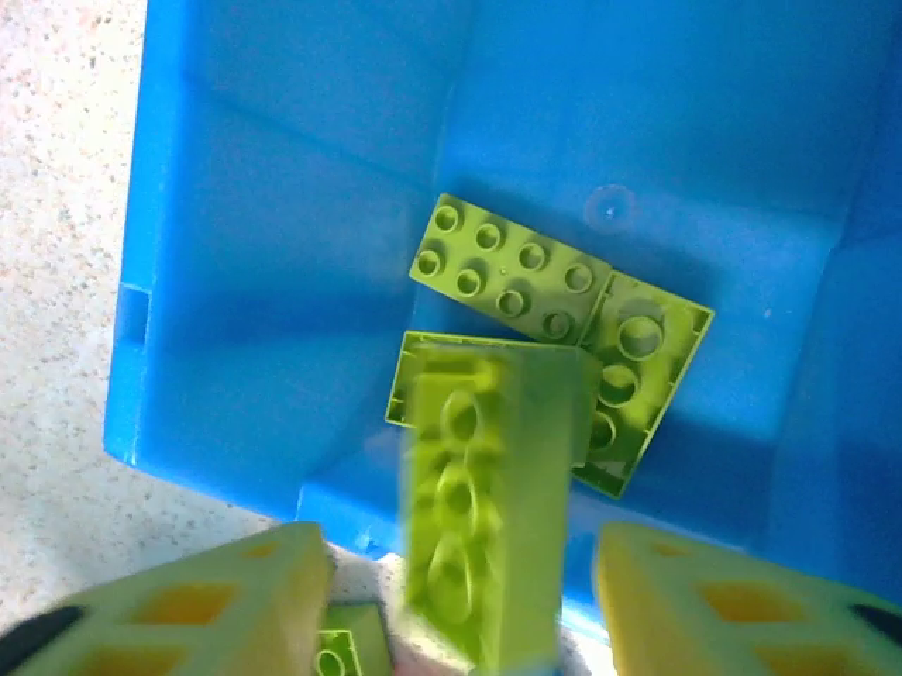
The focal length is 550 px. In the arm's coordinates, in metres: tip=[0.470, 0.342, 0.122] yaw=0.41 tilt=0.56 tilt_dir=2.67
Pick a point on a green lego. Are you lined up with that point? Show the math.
Green lego: at (486, 261)
Spot straight below the gripper: (476, 533)
Error right in the image ≈ -0.026 m
Error up in the image ≈ 0.059 m
Image right, in the arm's axes = (cos(yaw), sin(yaw)) = (cos(0.41), sin(0.41)) = (0.917, 0.399)
Image up, in the arm's axes = (-sin(yaw), cos(yaw)) = (-0.399, 0.917)
Move = error right × image right + error up × image up = -0.026 × (0.917, 0.399) + 0.059 × (-0.399, 0.917) = (-0.047, 0.044) m
Goal = tip + move = (0.470, 0.342) + (-0.047, 0.044) = (0.423, 0.386) m
Length of the move = √((-0.047)² + 0.044²) = 0.064 m
Lined up (within 0.02 m)? 0.064 ≥ 0.02, so no
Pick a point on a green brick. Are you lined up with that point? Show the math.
Green brick: at (353, 633)
Spot straight below the gripper: (476, 533)
Error right in the image ≈ -0.080 m
Error up in the image ≈ -0.079 m
Image right, in the arm's axes = (cos(yaw), sin(yaw)) = (cos(0.41), sin(0.41)) = (0.917, 0.399)
Image up, in the arm's axes = (-sin(yaw), cos(yaw)) = (-0.399, 0.917)
Move = error right × image right + error up × image up = -0.080 × (0.917, 0.399) + (-0.079) × (-0.399, 0.917) = (-0.042, -0.104) m
Goal = tip + move = (0.470, 0.342) + (-0.042, -0.104) = (0.428, 0.238) m
Length of the move = √((-0.042)² + (-0.104)²) = 0.112 m
Lined up (within 0.02 m)? 0.112 ≥ 0.02, so no
